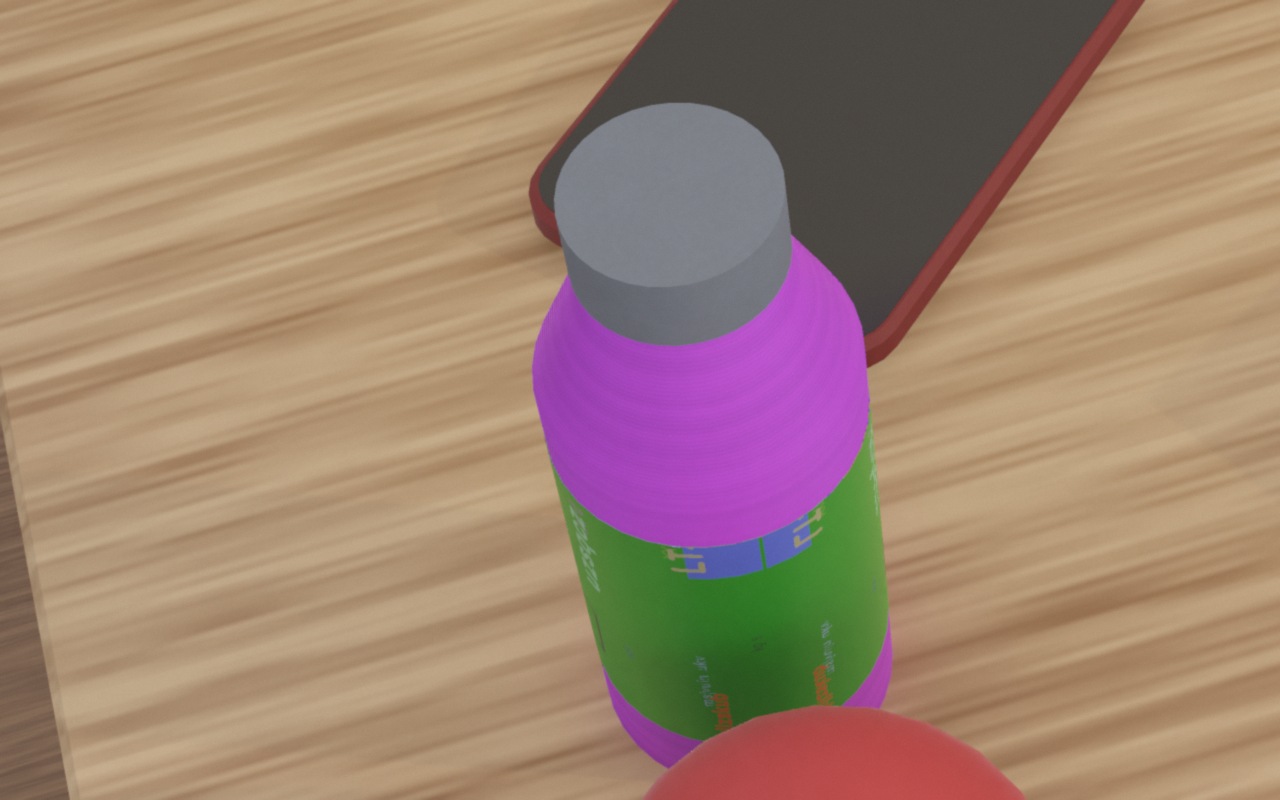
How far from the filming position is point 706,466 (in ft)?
1.362

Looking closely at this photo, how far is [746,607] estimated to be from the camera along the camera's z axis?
1.451 ft

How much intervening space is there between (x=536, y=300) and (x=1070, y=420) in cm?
9.7

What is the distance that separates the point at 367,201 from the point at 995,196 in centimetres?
11.4

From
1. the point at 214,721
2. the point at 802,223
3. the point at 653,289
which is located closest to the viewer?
the point at 653,289

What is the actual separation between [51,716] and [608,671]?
0.811 m

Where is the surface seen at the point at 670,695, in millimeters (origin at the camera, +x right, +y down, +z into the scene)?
(5, 45, 468)

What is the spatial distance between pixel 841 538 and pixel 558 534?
8.8 centimetres

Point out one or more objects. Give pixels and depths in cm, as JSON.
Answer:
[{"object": "bottle", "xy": [709, 435], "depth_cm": 41.3}]

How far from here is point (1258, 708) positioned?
0.486 m

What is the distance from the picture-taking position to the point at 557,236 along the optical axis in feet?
1.799

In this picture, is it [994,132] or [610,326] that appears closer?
[610,326]

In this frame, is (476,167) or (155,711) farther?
(476,167)

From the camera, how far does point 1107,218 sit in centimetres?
54.3

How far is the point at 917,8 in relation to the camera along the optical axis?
564 millimetres

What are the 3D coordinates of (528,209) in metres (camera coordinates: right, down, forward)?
(-0.020, -0.034, 0.558)

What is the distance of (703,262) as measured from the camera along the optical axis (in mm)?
393

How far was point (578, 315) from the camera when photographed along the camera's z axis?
0.414 meters
